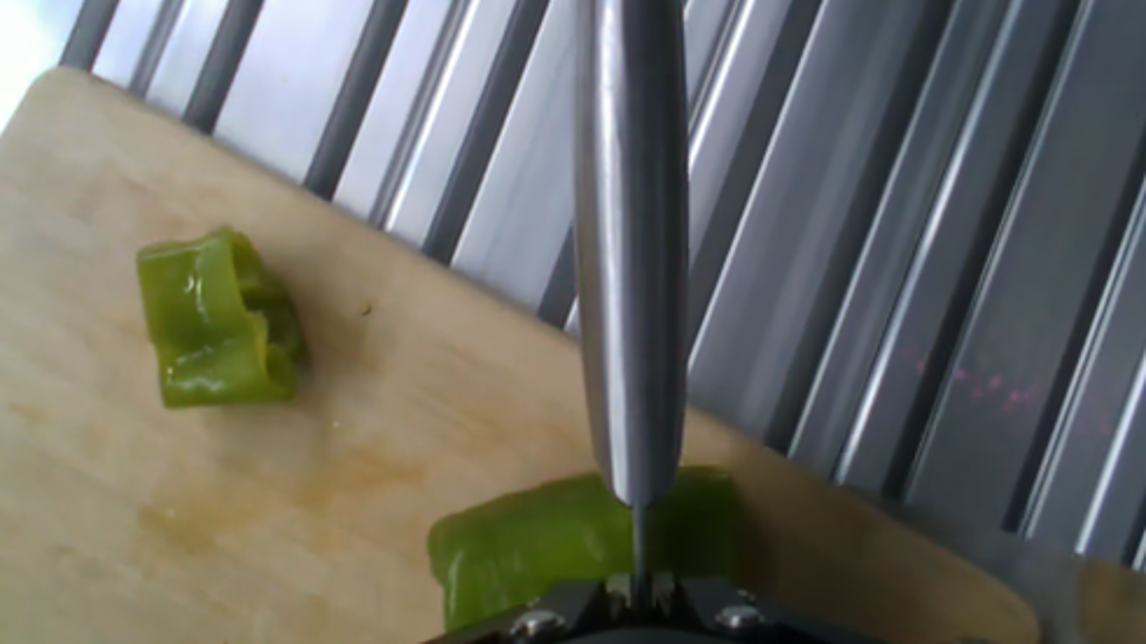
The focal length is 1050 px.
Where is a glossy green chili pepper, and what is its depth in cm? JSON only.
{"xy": [220, 313], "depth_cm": 27.7}
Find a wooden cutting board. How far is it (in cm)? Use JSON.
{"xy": [152, 547], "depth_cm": 29.7}
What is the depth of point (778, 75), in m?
0.330
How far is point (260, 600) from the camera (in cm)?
29.8
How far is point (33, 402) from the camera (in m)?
0.296
